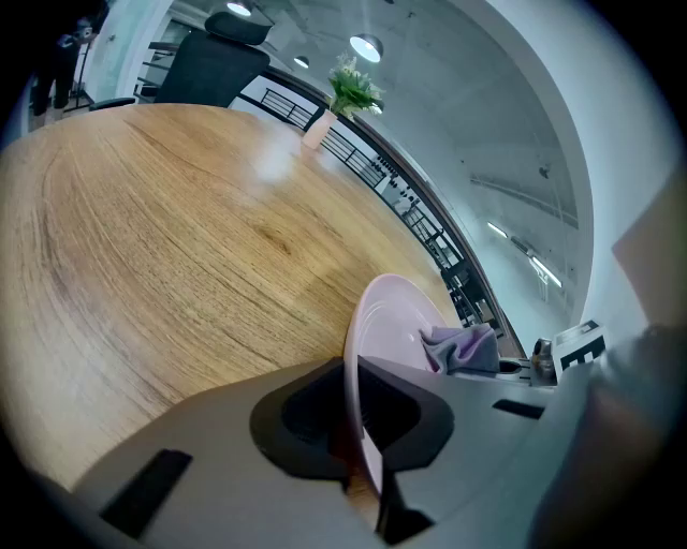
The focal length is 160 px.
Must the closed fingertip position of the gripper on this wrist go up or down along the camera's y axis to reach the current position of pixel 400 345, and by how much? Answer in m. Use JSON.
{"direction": "down", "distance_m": 0.021}

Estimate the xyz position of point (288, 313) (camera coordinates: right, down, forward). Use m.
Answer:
(-0.038, 0.027, 0.109)

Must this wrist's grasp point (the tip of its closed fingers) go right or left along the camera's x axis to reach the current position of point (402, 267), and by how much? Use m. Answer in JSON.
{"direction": "right", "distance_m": 0.122}

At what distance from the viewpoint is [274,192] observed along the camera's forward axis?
17.5cm

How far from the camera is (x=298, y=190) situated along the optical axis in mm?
219

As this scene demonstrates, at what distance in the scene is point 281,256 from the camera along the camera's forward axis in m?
0.133

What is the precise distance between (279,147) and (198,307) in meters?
0.357

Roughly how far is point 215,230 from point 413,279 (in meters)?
0.367

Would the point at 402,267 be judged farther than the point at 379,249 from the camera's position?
Yes

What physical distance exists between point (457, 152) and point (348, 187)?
5266mm

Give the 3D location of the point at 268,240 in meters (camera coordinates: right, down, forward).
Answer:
(-0.064, -0.031, 0.131)

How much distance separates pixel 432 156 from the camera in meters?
3.784

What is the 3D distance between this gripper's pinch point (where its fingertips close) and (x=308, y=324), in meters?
0.038

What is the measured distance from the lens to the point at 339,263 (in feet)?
0.608

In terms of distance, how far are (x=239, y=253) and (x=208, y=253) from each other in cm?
2.2

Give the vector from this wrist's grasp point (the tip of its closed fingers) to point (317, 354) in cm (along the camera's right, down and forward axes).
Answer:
(-2.6, 0.2, -0.4)

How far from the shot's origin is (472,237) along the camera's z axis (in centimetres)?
488.7

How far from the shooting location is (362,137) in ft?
2.203

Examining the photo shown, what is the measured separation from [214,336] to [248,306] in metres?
0.028

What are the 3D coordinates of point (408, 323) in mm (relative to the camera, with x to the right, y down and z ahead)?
(78, 57, 181)

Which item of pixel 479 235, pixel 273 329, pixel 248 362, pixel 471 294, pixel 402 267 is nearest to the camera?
pixel 248 362

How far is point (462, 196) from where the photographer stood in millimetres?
4182

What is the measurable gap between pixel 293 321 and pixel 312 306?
0.023 metres

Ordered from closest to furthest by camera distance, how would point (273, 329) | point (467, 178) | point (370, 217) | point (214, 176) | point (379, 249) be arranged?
point (273, 329), point (214, 176), point (379, 249), point (370, 217), point (467, 178)

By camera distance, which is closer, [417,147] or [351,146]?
[417,147]

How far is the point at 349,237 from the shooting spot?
0.786 feet

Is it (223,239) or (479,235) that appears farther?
(479,235)
